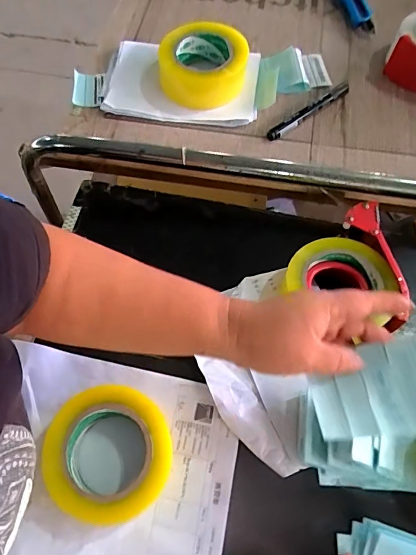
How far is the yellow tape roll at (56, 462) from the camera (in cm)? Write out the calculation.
Opposite edges: (106, 384), (106, 526)
Actual size parallel to the image plane ~ 13.9 cm
Size in the image = 526 - 384 = 142 px
Focal length ~ 410 px
Depth = focal length * actual size / size in the image = 410 * 13.9 / 142 = 40.1 cm
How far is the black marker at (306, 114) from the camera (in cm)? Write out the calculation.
Opposite edges: (267, 139), (349, 85)
Actual size parallel to the image plane ~ 13.6 cm
Size in the image = sqrt((349 - 267)**2 + (139 - 85)**2) = 98 px
Depth = focal length * actual size / size in the image = 410 * 13.6 / 98 = 56.9 cm
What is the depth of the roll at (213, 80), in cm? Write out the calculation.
Opposite edges: (158, 63), (247, 63)
Actual size parallel to the image plane ~ 13.0 cm
Size in the image = 247 - 158 = 89 px
Depth = focal length * actual size / size in the image = 410 * 13.0 / 89 = 59.9 cm
